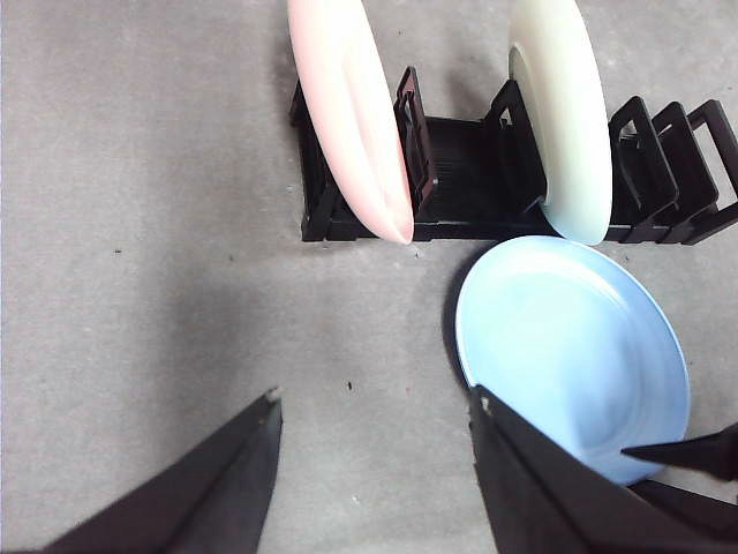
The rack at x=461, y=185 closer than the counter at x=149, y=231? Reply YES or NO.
NO
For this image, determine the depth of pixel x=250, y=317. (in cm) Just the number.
36
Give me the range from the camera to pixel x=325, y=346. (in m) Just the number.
0.37
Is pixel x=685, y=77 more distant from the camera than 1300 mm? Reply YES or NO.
NO
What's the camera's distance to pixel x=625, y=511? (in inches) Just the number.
3
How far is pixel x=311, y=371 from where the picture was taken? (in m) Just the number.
0.36
